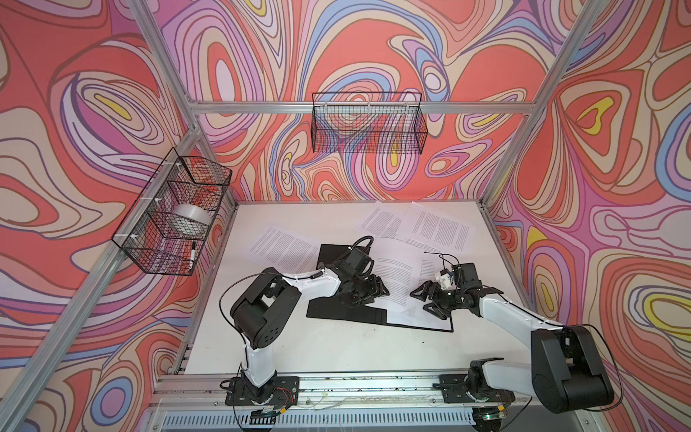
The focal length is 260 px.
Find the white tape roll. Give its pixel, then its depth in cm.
(187, 220), 71.3 cm
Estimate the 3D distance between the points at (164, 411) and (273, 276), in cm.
57.0
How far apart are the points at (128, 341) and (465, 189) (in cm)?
134.0
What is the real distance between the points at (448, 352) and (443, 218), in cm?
56.7
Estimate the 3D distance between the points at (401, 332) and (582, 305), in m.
0.521
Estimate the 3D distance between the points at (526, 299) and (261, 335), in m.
0.975
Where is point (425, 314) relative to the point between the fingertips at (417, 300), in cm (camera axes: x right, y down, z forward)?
2.4, 4.3, -0.6
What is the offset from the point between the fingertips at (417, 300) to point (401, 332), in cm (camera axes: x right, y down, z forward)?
-5.9, 9.7, -2.6
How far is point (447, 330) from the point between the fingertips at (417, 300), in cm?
12.7
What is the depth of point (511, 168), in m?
1.096
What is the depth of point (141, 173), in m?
0.720
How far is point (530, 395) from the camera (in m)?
0.500
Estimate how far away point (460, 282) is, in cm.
74.6
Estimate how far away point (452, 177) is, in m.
1.192
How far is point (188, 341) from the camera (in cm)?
87.8
